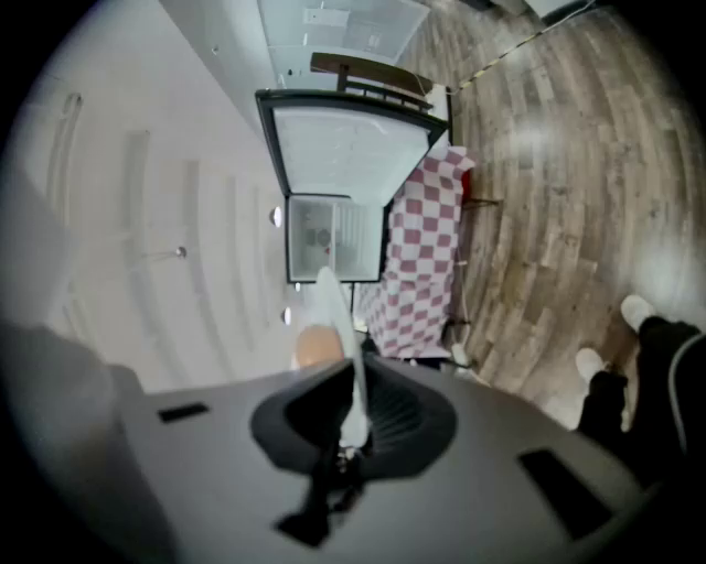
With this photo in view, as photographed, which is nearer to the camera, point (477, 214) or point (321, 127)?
point (321, 127)

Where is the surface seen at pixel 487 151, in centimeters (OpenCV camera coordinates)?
(92.4, -90.1, 81.7)

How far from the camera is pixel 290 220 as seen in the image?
0.658 m

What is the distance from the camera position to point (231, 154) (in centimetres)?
210.6

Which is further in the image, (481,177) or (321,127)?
(481,177)

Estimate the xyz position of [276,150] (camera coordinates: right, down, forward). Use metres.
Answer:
(-0.225, -0.360, 0.371)

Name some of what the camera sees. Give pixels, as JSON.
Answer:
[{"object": "egg", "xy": [316, 346]}, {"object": "plate", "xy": [334, 304]}]

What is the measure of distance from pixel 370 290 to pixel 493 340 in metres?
0.914

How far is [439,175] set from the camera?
64.4cm

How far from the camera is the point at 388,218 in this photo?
2.482 feet

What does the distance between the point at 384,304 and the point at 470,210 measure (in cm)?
99.2

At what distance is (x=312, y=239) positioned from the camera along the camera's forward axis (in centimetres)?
89.4

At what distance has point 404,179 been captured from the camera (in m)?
0.472

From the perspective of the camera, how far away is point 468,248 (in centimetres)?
111.8

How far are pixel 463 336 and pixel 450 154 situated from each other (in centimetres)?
123.8

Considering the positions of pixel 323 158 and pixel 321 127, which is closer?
pixel 321 127

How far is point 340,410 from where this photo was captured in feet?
0.292

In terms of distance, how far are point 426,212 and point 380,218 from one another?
0.212 m
